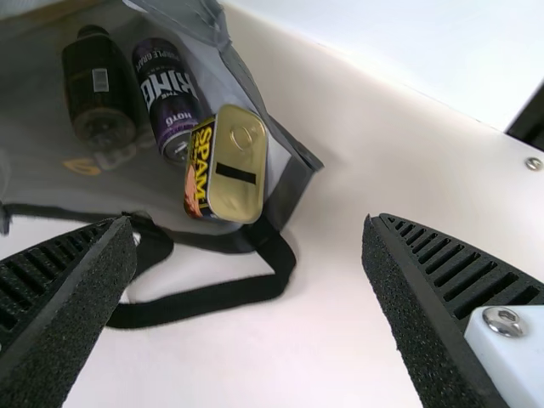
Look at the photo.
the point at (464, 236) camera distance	0.289 meters.
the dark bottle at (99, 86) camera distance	0.348 meters.
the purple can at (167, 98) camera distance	0.328 meters.
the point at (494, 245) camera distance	0.283 meters.
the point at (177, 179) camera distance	0.350 meters.
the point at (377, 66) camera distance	0.380 meters.
